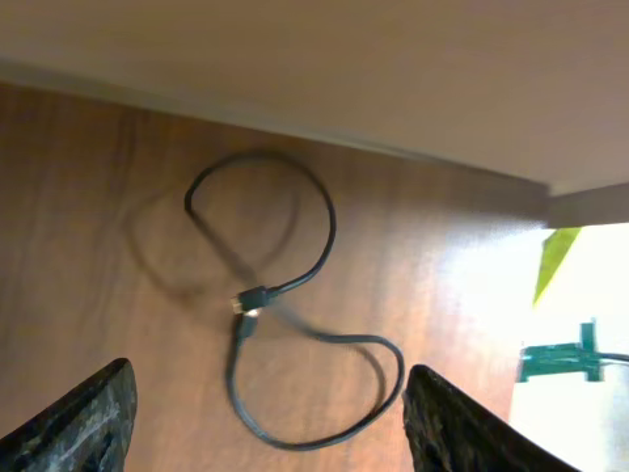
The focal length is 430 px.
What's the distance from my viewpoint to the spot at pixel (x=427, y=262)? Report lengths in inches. It's 16.0 in away.
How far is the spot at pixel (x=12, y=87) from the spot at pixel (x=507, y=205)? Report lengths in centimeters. Around 48.3 cm, point to point.
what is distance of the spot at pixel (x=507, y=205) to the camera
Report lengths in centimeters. I'd estimate 41.4 cm.
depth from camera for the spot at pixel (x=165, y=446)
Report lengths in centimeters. About 38.0 cm from the camera.
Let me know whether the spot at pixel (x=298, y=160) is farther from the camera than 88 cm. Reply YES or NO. NO
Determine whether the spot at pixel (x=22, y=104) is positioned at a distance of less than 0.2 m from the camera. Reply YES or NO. NO
